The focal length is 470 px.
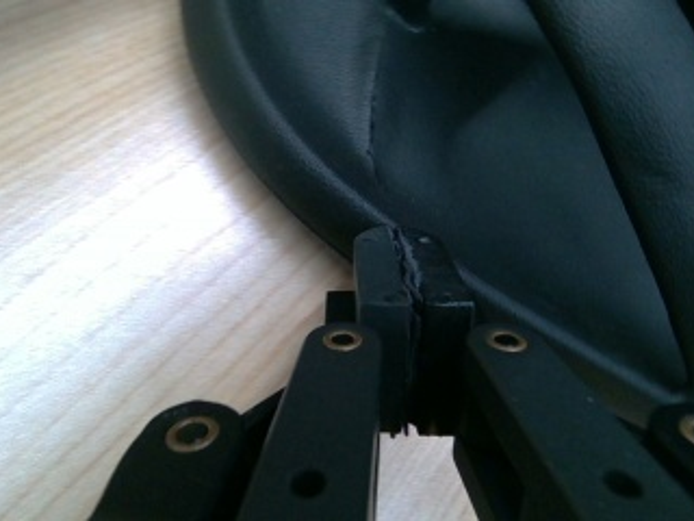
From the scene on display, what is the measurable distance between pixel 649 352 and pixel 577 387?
54 mm

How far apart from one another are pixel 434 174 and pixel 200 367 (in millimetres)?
73

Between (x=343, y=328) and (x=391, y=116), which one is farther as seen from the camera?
(x=391, y=116)

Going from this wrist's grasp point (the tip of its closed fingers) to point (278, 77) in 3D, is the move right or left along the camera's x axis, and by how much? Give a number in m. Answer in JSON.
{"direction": "left", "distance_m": 0.024}

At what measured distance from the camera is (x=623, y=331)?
10.8 centimetres

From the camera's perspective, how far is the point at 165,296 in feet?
0.352

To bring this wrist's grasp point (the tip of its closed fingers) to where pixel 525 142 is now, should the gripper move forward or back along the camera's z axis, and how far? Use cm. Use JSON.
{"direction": "forward", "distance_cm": 2.5}

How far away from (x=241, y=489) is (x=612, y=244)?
0.370ft

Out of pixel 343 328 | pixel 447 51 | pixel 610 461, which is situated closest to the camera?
pixel 610 461

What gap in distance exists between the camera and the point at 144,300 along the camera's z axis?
0.105m

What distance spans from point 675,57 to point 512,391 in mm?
65

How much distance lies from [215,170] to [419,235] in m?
0.055

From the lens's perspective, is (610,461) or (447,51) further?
(447,51)

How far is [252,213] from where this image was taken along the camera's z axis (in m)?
0.119

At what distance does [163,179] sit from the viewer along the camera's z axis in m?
0.113

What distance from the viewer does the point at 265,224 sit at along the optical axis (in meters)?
0.119

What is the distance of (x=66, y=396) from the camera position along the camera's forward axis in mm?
96

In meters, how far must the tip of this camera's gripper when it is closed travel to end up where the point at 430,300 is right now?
0.035

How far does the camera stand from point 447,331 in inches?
3.10

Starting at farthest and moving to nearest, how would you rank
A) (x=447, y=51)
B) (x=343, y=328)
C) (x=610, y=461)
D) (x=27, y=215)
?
1. (x=447, y=51)
2. (x=27, y=215)
3. (x=343, y=328)
4. (x=610, y=461)

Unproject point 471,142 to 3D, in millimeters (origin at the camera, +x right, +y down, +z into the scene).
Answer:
(34, -32, 129)

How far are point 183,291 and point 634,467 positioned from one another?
0.091 m

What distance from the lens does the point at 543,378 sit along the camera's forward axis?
0.065 m

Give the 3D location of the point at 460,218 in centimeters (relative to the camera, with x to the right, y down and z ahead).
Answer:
(2.8, -1.1, 11.8)

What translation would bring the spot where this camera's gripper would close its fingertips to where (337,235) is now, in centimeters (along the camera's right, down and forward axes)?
(-1.2, -0.8, -0.5)

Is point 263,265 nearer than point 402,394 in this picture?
No

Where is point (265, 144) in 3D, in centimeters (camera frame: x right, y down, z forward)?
(-1.7, -2.4, 9.7)
